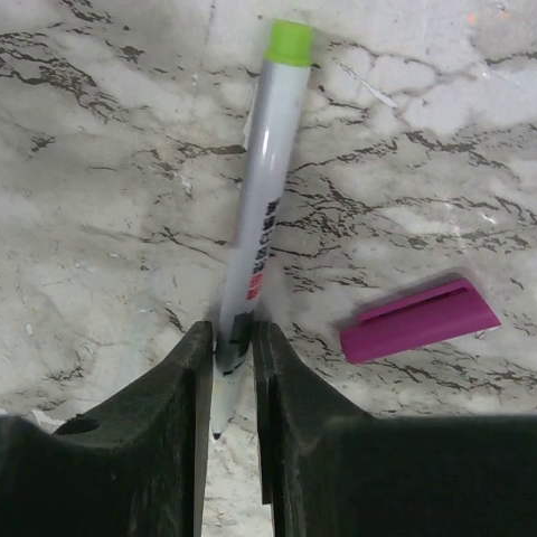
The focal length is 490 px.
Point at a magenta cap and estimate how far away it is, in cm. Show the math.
Location: (446, 312)
Endpoints: (341, 340), (484, 301)
Apparent span = √((484 − 341)² + (340 − 301)²) = 148 px
Actual span ≈ 4.0 cm
Depth = focal length × actual span / apparent span = 490 × 4.0 / 148 = 13.2 cm
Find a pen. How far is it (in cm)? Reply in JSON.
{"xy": [284, 73], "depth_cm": 10.5}
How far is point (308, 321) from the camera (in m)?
0.147
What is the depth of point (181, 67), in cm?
11.4
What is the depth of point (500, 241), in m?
0.126
